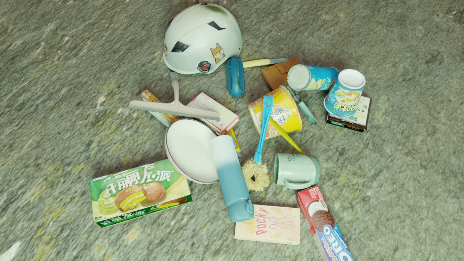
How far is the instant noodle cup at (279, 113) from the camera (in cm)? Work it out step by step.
Edges: (281, 85), (299, 131)
True size parallel to the image plane ≈ 13.7 cm
Apparent size = √((299 − 281)² + (131 − 85)²) = 49 px
Focal length ≈ 330 px
Distance = focal length × true size / apparent size = 330 × 13.7 / 49 = 92.3 cm
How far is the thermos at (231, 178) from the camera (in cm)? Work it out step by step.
Edges: (217, 136), (243, 221)
True size parallel to the image plane ≈ 22.1 cm
Apparent size = √((243 − 217)² + (221 − 136)²) = 89 px
Distance = focal length × true size / apparent size = 330 × 22.1 / 89 = 81.9 cm
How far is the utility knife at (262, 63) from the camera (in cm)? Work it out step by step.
Edges: (242, 65), (286, 58)
True size parallel to the image plane ≈ 14.6 cm
Apparent size = √((286 − 242)² + (65 − 58)²) = 45 px
Distance = focal length × true size / apparent size = 330 × 14.6 / 45 = 107.1 cm
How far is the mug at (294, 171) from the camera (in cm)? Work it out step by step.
Edges: (273, 171), (320, 171)
True size parallel to the image plane ≈ 11.8 cm
Apparent size = 320 − 273 = 47 px
Distance = focal length × true size / apparent size = 330 × 11.8 / 47 = 82.9 cm
